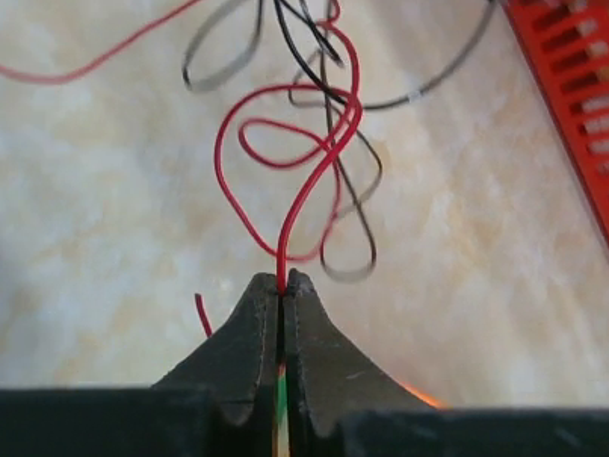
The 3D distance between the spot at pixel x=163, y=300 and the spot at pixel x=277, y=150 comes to 95 millimeters.
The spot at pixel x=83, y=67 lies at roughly 261 millimeters from the camera.
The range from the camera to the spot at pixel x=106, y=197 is 260 millimeters.
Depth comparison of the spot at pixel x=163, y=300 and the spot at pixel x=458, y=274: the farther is the spot at pixel x=458, y=274.
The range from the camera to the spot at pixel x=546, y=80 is 383 millimeters.
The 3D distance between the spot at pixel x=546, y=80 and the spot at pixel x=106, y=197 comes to 285 millimeters.
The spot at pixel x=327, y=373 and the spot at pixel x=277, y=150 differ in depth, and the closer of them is the spot at pixel x=327, y=373.
